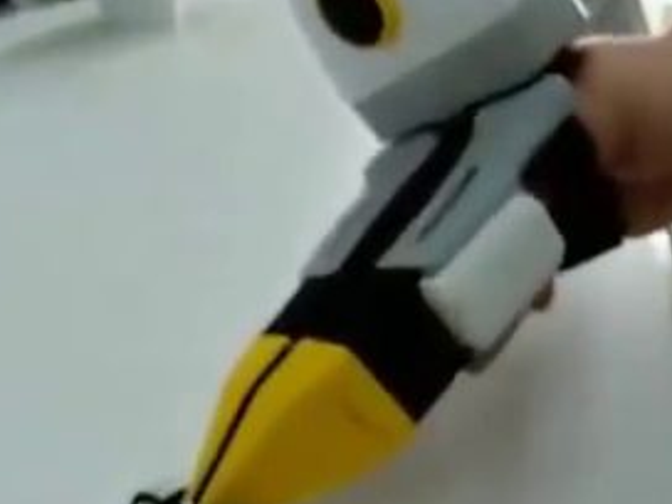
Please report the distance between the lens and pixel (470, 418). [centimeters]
17.4 cm or so.
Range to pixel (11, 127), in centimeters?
That's 37.8 cm.
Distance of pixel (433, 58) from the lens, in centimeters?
I'd estimate 13.4 cm.
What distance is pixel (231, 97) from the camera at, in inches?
Roughly 16.4 in from the viewpoint.
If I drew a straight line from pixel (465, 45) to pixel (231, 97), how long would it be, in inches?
I'd say 12.7 in.
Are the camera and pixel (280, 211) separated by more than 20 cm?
Yes.
